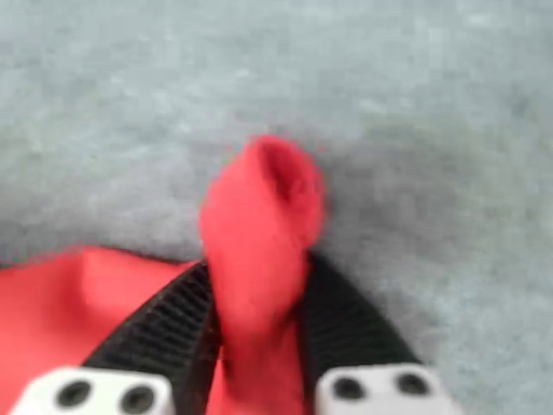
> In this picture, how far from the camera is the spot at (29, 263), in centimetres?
Approximately 12.6 centimeters.
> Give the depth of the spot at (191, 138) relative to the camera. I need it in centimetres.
9.9 centimeters, roughly.
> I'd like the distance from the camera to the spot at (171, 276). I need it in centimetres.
The depth is 12.1 centimeters.
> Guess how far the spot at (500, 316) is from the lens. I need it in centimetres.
The depth is 13.3 centimeters.
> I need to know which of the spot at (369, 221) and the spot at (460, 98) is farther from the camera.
The spot at (369, 221).
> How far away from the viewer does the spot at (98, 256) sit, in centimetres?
12.0 centimeters from the camera.
